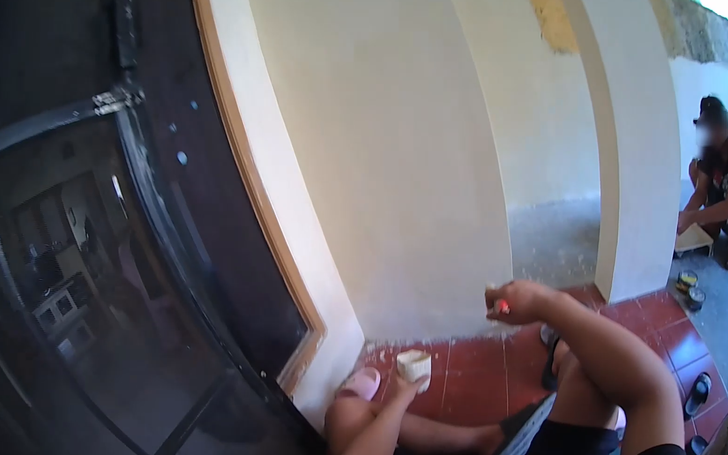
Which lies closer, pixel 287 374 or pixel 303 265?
pixel 287 374

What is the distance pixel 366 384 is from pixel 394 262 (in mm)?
421

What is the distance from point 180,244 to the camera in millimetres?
420

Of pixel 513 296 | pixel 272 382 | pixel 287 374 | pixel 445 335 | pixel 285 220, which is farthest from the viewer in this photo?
pixel 445 335

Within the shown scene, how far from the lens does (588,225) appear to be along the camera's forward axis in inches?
52.93

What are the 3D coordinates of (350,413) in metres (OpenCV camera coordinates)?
(-0.032, 0.427, 0.558)

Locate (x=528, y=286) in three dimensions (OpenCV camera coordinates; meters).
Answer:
(0.273, 0.098, 0.414)

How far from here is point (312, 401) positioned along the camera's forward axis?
723mm

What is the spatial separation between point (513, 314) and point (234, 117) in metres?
0.76

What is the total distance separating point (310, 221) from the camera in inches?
36.11

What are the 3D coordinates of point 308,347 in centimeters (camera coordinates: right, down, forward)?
(-16.7, 36.1, 80.1)

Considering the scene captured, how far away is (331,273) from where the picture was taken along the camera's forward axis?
3.199 feet

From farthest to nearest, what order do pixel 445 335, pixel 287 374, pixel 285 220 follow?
pixel 445 335 > pixel 285 220 > pixel 287 374

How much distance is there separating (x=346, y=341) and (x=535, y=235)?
1278 mm

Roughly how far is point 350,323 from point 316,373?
11.47 inches

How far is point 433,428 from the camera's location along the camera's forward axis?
0.55 m

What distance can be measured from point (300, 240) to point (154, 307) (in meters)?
0.94

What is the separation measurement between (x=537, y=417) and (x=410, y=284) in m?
0.59

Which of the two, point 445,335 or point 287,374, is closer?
point 287,374

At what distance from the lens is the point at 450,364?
2.880 ft

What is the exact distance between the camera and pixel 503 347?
2.804 ft

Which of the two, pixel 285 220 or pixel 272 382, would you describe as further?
pixel 285 220

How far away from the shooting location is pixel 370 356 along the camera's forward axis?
1029 millimetres
